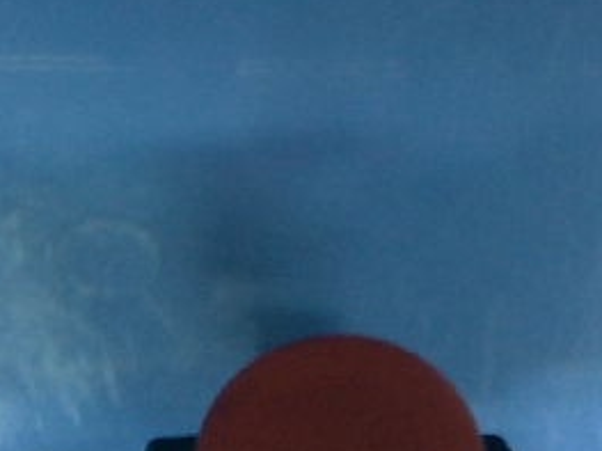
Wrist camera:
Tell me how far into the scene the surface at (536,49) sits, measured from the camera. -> 14.5 centimeters
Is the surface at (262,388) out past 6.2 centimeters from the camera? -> yes
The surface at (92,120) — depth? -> 15.2 centimeters
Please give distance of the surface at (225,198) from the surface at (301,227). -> 1.3 centimeters
